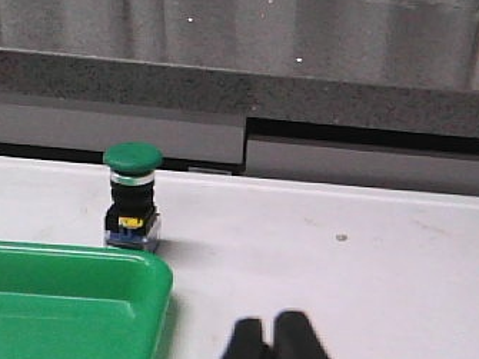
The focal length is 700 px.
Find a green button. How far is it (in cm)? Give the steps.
Position in the image: (129, 158)
Opposite edges: (103, 158), (162, 158)
Size in pixels = 162 − 103 = 59 px
Actual size ≈ 3.8 cm
Distance = focal length × actual size / size in pixels = 700 × 3.8 / 59 = 45.1 cm
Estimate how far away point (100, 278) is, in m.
0.446
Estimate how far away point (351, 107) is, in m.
0.590
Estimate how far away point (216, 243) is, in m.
0.522
